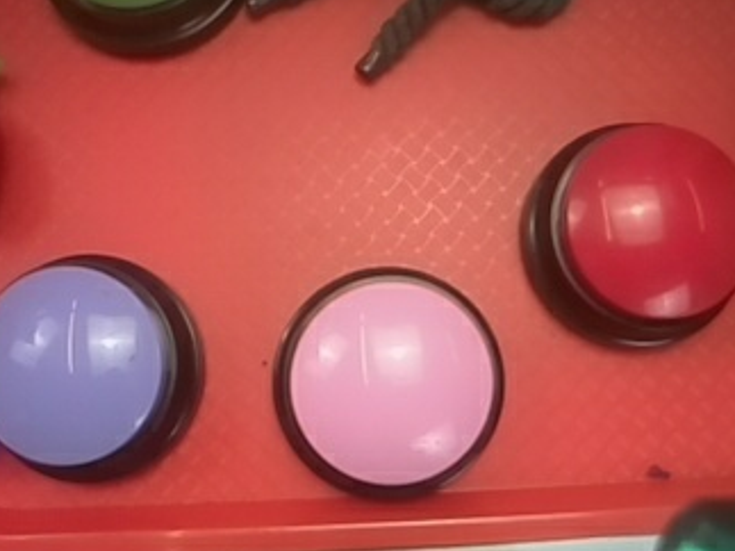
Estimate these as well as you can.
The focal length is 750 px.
[INFO] more remote of pixel x=483, y=376 and pixel x=449, y=231: pixel x=449, y=231
[INFO] depth at the red tray @ x=362, y=506: 0.288 m
[INFO] depth to pixel x=401, y=190: 0.320 m
[INFO] Euclidean distance the red tray @ x=362, y=506 to pixel x=69, y=85: 0.218 m
